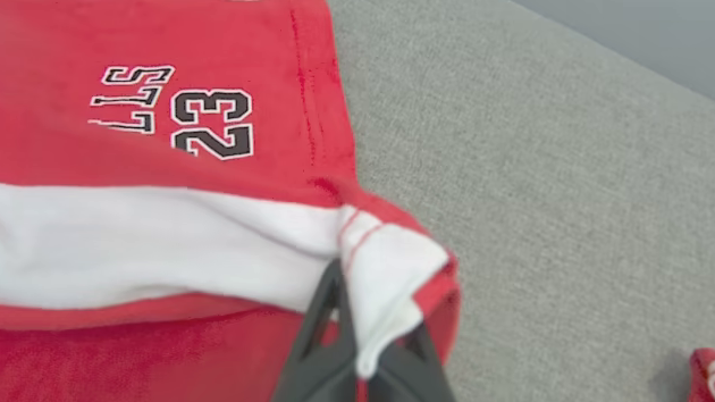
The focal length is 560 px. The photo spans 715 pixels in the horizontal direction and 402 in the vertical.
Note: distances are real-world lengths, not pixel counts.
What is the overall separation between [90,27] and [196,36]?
0.145 ft

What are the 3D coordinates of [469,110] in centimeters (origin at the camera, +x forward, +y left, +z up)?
(26.4, -5.2, 4.2)

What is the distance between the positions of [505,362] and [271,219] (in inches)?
4.60

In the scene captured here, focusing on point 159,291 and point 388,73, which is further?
point 388,73

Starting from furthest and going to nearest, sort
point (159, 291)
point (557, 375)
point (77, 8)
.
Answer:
point (77, 8), point (557, 375), point (159, 291)

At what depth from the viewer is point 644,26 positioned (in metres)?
0.570

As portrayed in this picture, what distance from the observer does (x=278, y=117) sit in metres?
0.233

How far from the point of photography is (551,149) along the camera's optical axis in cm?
26.4

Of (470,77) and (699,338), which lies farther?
(470,77)

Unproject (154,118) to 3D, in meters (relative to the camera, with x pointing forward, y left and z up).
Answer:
(0.225, 0.081, 0.033)

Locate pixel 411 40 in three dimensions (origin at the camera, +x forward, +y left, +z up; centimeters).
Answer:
(27.9, -2.6, 7.9)

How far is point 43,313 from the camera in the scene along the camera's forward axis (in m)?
0.155

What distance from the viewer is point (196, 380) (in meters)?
0.161

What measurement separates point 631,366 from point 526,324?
0.158 feet

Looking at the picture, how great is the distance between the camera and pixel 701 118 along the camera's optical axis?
30.3cm

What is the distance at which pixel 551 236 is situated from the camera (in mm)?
240

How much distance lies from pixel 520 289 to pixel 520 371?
3.4cm

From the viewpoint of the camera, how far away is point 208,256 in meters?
0.152

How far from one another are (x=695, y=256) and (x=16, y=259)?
0.271 meters

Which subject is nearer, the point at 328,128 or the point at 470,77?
the point at 328,128

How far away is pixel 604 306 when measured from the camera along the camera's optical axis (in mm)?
229

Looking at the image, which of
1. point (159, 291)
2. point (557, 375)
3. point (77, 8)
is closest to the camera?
point (159, 291)

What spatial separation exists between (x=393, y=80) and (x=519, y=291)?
11.2 centimetres
